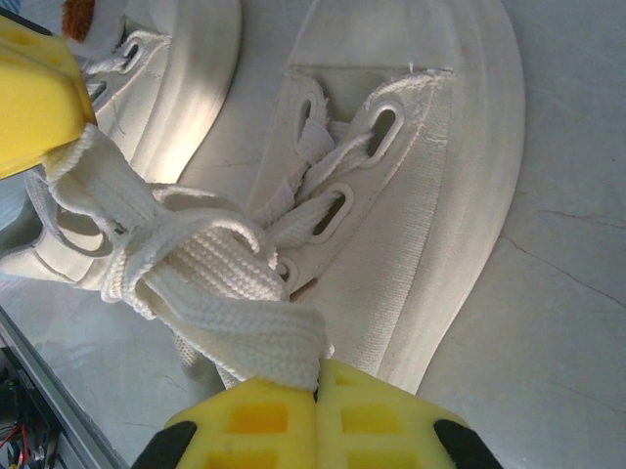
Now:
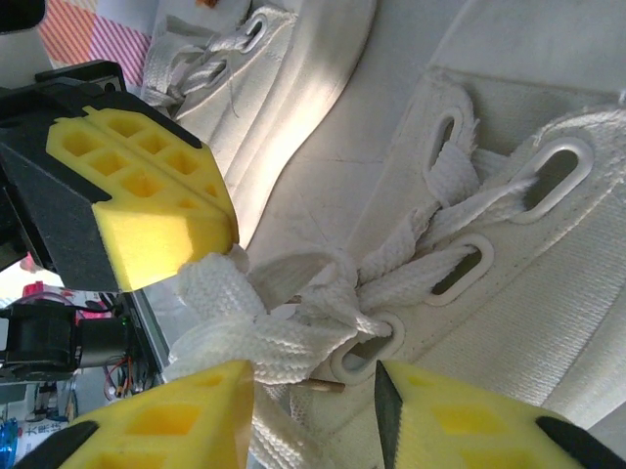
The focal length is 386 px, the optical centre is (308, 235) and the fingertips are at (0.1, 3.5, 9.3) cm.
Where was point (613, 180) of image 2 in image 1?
[418, 125]
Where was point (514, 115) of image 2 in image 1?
[352, 93]
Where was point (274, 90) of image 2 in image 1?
[158, 106]
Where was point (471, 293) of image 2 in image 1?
[342, 227]
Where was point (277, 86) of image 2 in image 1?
[160, 102]
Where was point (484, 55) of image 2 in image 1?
[324, 51]
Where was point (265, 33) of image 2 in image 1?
[142, 55]
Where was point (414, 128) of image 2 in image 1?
[282, 115]
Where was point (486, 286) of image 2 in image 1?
[352, 220]
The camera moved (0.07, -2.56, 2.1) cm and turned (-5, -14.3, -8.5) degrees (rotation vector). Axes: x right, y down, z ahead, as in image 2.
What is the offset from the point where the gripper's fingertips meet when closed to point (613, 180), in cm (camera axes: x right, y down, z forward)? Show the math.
In image 1: (418, 125)
Lens distortion: small
With the camera's turn undone = (418, 125) rotated by (5, 14.3, 8.5) degrees = (559, 100)
Shift in y = 100 - 180 = -80 px
Pixels from centre = 100 - 235 = -135 px
Depth = (focal length * move down - pixels from centre * move ahead) / shift = (386 * (-2.56) - (-135) * 2.1) / (-80) = (-988.16 - (-283.5)) / (-80) = -704.66 / (-80) = 8.8 cm
Right of the camera ~ 7.1 cm
Down from the camera ~ -1.3 cm
Offset = (right, down, depth) - fingertips = (7.1, -1.3, 8.8) - (0.1, 3.5, 9.3) = (7.0, -4.8, -0.5) cm
Would the fingertips close on that exact spot? no
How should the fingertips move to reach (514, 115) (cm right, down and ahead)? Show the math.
In image 1: (352, 93)
Lens distortion: small
With the camera's turn undone = (352, 93) rotated by (5, 14.3, 8.5) degrees = (484, 58)
Shift in y = 58 - 115 = -57 px
Pixels from centre = 58 - 235 = -177 px
Depth = (focal length * move down - pixels from centre * move ahead) / shift = (386 * (-2.56) - (-177) * 2.1) / (-57) = (-988.16 - (-371.7)) / (-57) = -616.46 / (-57) = 10.8 cm
Right of the camera = (x - centre x) * depth / focal length = (514 - 308) * 10.8 / 386 = 5.8 cm
Down from the camera = (y - centre y) * depth / focal length = (115 - 235) * 10.8 / 386 = -3.4 cm
Offset = (right, down, depth) - fingertips = (5.8, -3.4, 10.8) - (0.1, 3.5, 9.3) = (5.7, -6.9, 1.5) cm
Would the fingertips close on that exact spot? no
